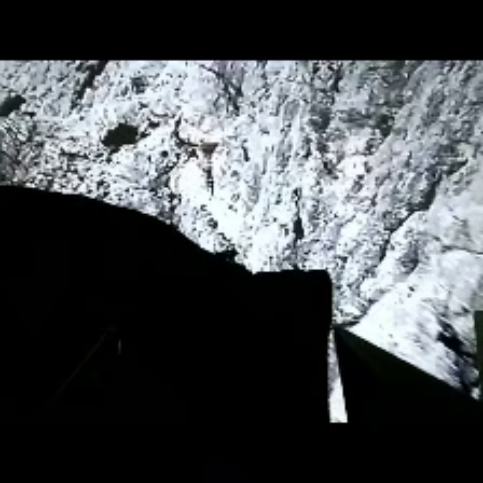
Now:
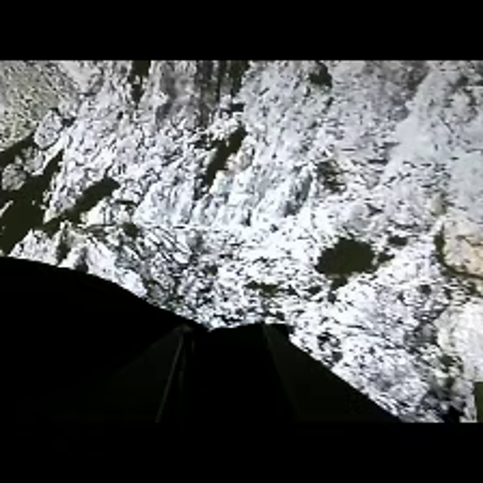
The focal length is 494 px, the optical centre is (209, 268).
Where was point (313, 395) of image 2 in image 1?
on the gripper
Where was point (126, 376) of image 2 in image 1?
on the gripper
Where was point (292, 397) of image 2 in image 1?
on the gripper
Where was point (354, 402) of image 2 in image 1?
on the gripper
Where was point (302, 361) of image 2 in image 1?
on the gripper
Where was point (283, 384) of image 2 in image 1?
on the gripper
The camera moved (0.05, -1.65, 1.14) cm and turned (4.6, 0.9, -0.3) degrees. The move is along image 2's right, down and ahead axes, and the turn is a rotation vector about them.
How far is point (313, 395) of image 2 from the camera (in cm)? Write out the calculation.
Match in image 1: it moves with the camera, so can't triangulate
Depth ≈ 11.1 cm
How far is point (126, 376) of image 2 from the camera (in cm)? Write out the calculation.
Match in image 1: it moves with the camera, so can't triangulate
Depth ≈ 12.3 cm
